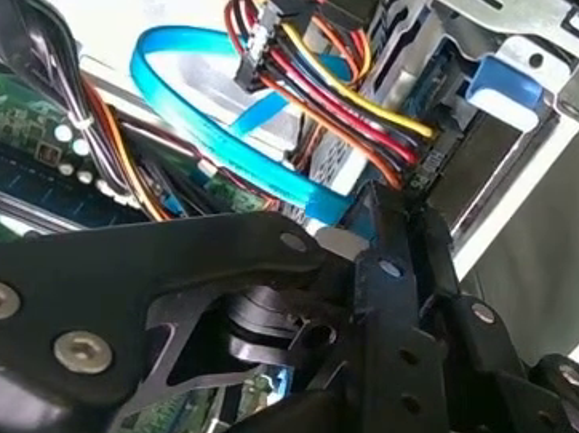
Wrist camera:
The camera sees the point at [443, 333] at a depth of 0.118m.
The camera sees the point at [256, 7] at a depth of 0.157m.
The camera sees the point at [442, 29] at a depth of 0.154m.
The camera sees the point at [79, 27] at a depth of 0.309m.
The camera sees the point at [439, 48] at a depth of 0.152m.
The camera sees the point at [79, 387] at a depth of 0.068m.
